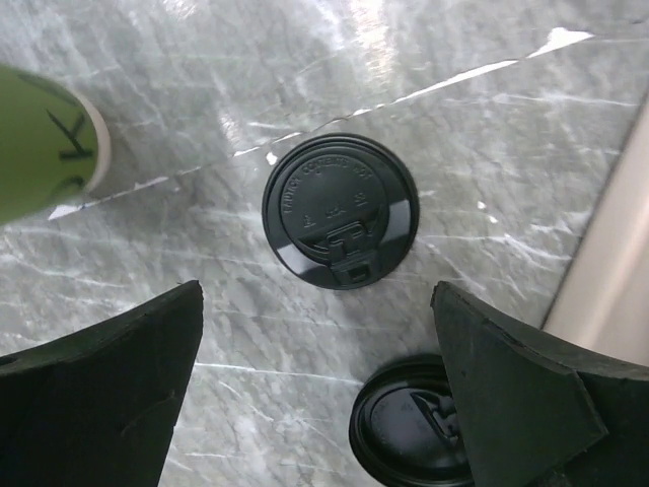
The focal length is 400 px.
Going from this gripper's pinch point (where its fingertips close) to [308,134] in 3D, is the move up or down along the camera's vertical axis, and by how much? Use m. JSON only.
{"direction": "up", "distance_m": 0.078}

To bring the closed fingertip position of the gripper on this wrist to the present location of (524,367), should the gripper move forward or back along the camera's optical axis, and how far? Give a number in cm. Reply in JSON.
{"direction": "back", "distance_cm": 7.0}

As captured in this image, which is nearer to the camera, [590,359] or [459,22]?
[590,359]

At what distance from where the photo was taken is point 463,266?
0.23 m

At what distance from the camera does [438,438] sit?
0.24 m

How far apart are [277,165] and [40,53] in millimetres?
151

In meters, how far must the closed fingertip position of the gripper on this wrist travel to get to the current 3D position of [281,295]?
0.11

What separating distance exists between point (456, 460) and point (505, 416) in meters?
0.19

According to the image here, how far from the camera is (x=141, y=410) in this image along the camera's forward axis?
4.00 inches

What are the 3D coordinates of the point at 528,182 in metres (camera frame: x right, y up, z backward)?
(0.108, 0.033, -0.218)

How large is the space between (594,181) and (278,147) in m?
0.17

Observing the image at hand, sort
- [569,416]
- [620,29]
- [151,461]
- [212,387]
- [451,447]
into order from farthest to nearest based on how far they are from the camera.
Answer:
[212,387] > [451,447] > [620,29] > [151,461] > [569,416]

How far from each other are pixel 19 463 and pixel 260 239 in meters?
0.18

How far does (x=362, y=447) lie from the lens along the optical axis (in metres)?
0.25

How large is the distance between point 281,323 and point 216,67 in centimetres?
15.6

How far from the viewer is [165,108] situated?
226 millimetres

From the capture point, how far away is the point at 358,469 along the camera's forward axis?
0.920 ft

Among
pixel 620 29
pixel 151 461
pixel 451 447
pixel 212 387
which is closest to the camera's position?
pixel 151 461

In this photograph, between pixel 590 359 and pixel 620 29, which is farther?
pixel 620 29

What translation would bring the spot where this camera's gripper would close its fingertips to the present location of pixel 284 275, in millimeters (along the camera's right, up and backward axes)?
(-24, -3, -98)

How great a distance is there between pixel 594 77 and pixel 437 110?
0.261 ft

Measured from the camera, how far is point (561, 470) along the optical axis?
0.07 metres

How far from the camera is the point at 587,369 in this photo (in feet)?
0.22

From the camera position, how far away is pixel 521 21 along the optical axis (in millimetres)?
198

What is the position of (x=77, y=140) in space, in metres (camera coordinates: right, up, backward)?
(-0.125, 0.050, -0.194)

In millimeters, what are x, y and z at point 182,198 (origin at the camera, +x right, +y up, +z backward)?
(-90, 26, -240)
